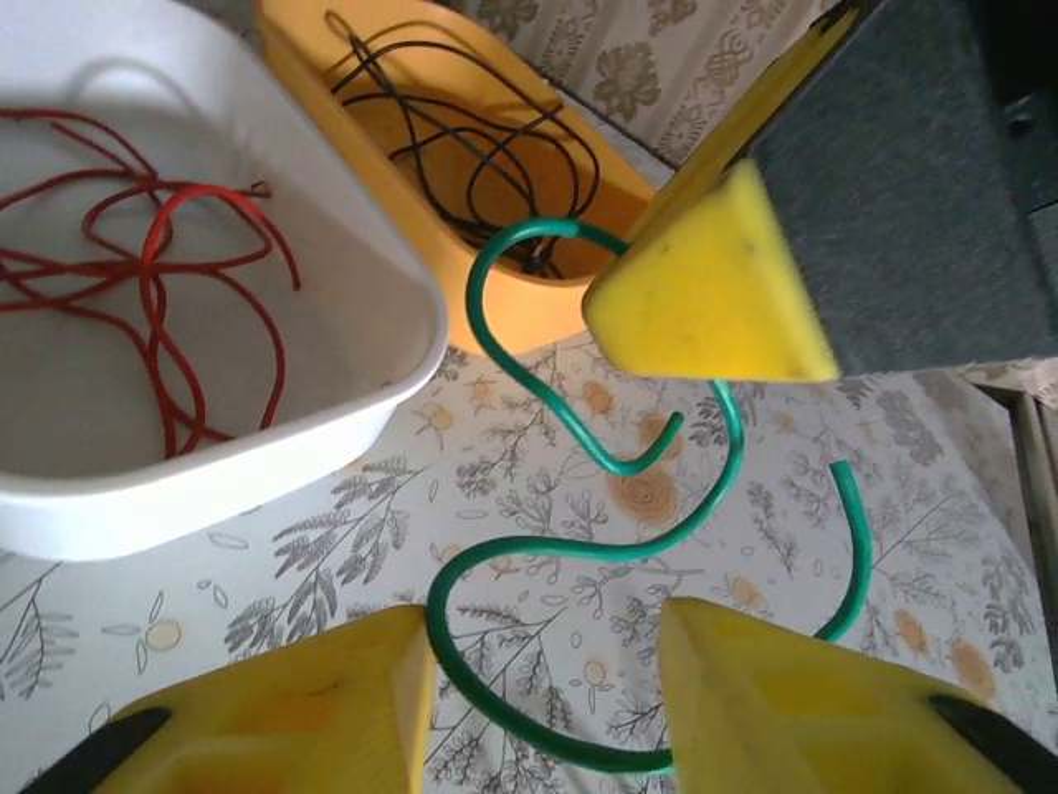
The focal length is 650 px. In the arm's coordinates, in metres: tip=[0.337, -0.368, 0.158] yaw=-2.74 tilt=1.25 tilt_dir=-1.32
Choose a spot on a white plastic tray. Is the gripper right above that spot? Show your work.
White plastic tray: pixel (90, 492)
Spot straight below the gripper: below the image
Error right in the image ≈ -0.085 m
Error up in the image ≈ 0.047 m
Image right, in the arm's axes = (cos(yaw), sin(yaw)) = (cos(-2.74), sin(-2.74)) = (-0.920, -0.391)
Image up, in the arm's axes = (-sin(yaw), cos(yaw)) = (0.391, -0.920)
Move = error right × image right + error up × image up = -0.085 × (-0.920, -0.391) + 0.047 × (0.391, -0.920) = (0.097, -0.010) m
Target = tip + move = (0.337, -0.368) + (0.097, -0.010) = (0.434, -0.378) m
Distance to move = √(0.097² + (-0.010)²) = 0.098 m
Lined up (within 0.02 m)? 0.098 ≥ 0.02, so no
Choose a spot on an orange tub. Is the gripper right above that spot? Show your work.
Orange tub: pixel (534, 313)
Spot straight below the gripper: below the image
Error right in the image ≈ 0.034 m
Error up in the image ≈ 0.188 m
Image right, in the arm's axes = (cos(yaw), sin(yaw)) = (cos(-2.74), sin(-2.74)) = (-0.920, -0.391)
Image up, in the arm's axes = (-sin(yaw), cos(yaw)) = (0.391, -0.920)
Move = error right × image right + error up × image up = 0.034 × (-0.920, -0.391) + 0.188 × (0.391, -0.920) = (0.042, -0.186) m
Target = tip + move = (0.337, -0.368) + (0.042, -0.186) = (0.379, -0.554) m
Distance to move = √(0.042² + (-0.186)²) = 0.191 m
Lined up (within 0.02 m)? 0.191 ≥ 0.02, so no
